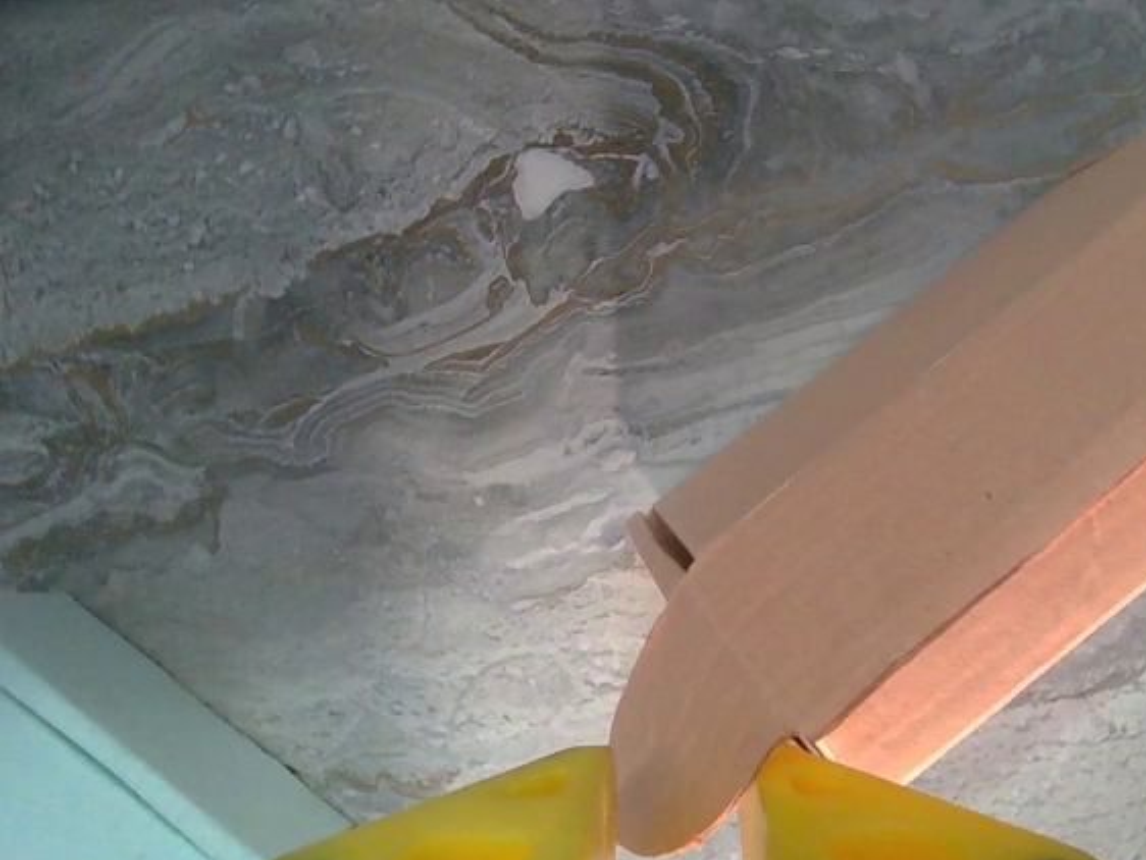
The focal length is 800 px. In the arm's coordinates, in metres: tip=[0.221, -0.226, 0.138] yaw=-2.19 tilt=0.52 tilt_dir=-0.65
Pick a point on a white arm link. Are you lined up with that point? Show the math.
White arm link: at (82, 773)
Where the gripper would land: (665, 650)
Gap right in the image ≈ -0.128 m
Gap up in the image ≈ -0.021 m
Image right, in the arm's axes = (cos(yaw), sin(yaw)) = (cos(-2.19), sin(-2.19)) = (-0.580, -0.814)
Image up, in the arm's axes = (-sin(yaw), cos(yaw)) = (0.814, -0.580)
Move = gap right * image right + gap up * image up = -0.128 * (-0.580, -0.814) + (-0.021) * (0.814, -0.580) = (0.057, 0.116) m
New position = tip + move = (0.221, -0.226) + (0.057, 0.116) = (0.278, -0.110) m
Distance to move = sqrt(0.057^2 + 0.116^2) = 0.129 m
Lined up (within 0.02 m)? 0.129 >= 0.02, so no
